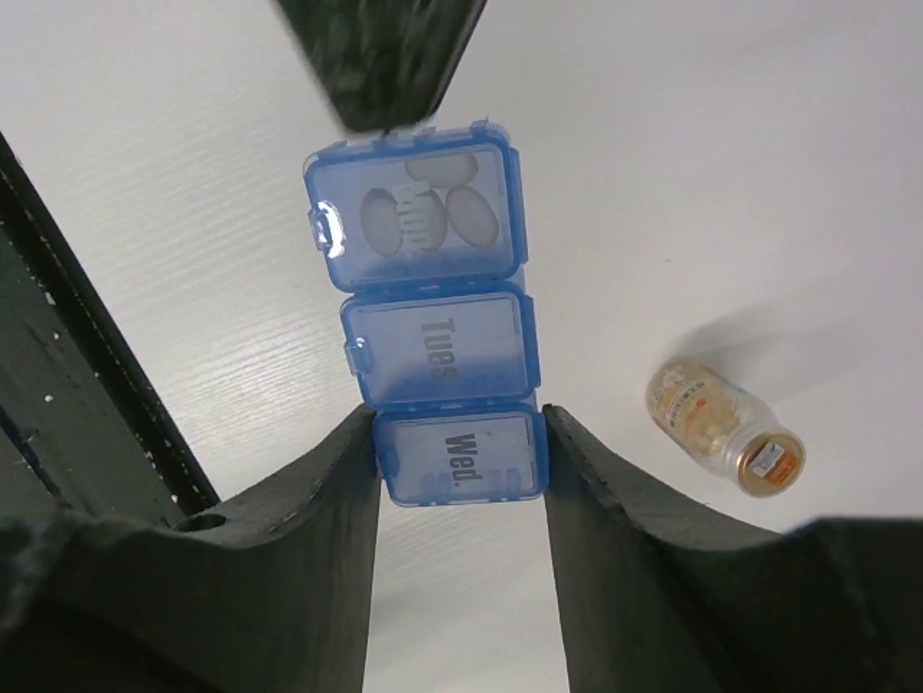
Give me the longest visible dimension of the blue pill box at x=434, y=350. Lengthwise, the blue pill box at x=434, y=350 comes in at around 4.0 centimeters.
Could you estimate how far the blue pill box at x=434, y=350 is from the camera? In this image, the depth of the blue pill box at x=434, y=350 is roughly 11.8 centimeters.
